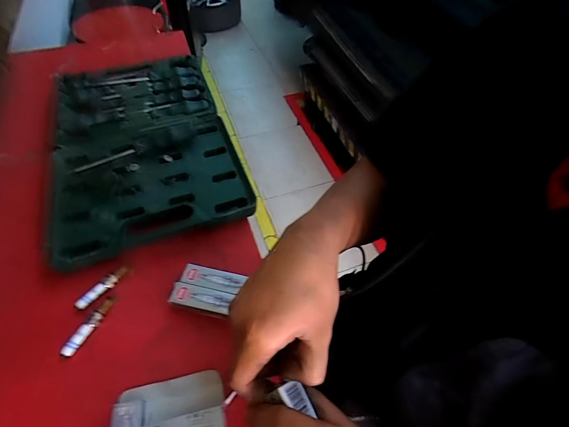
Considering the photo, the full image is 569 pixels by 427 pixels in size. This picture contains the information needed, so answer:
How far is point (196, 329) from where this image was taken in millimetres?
366

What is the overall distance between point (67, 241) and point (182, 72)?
382 millimetres

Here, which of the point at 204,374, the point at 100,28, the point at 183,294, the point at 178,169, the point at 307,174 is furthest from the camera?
the point at 307,174

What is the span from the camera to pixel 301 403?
0.824ft

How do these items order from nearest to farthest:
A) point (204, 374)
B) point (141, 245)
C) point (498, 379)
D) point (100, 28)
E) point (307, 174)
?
point (498, 379)
point (204, 374)
point (141, 245)
point (100, 28)
point (307, 174)

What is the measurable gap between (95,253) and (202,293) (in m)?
0.14

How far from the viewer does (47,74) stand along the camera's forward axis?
2.131ft

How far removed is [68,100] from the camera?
56.8 cm

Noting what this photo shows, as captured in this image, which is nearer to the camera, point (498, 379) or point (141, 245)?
point (498, 379)

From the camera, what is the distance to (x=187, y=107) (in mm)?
543

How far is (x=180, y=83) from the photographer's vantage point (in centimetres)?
59.3

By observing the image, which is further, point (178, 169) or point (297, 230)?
point (178, 169)

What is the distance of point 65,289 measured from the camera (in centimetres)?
39.0

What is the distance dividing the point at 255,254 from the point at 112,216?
0.20 meters

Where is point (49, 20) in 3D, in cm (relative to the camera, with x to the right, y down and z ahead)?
(-96.4, -79.2, 130.0)

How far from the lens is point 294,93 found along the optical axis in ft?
8.37

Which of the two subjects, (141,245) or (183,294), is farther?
(141,245)

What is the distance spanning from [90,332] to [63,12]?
161.6cm

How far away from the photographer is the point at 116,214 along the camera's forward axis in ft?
1.40

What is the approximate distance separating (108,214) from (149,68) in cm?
34.1

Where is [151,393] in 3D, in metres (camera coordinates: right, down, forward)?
(-0.132, 0.179, 0.316)

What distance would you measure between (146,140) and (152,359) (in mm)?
320

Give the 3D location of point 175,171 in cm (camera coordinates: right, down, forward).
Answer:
(-16.4, -6.4, 47.8)
